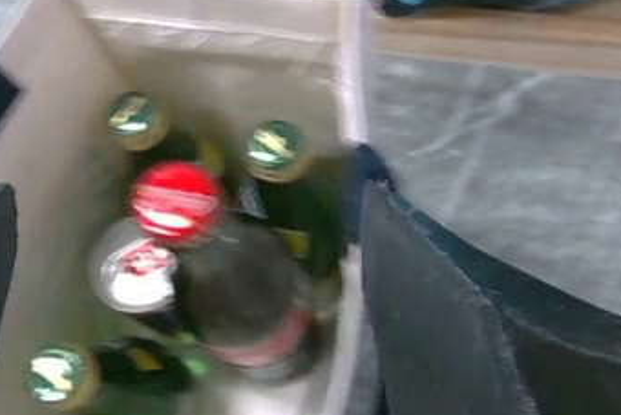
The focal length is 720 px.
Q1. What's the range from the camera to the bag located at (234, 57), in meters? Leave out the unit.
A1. 0.330

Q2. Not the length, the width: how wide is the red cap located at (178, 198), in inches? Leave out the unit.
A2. 1.1

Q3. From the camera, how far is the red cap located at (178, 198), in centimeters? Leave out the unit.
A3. 22.8

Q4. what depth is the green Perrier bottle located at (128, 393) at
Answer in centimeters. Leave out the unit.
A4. 35.2

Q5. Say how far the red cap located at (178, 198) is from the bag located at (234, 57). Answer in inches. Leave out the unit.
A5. 4.6

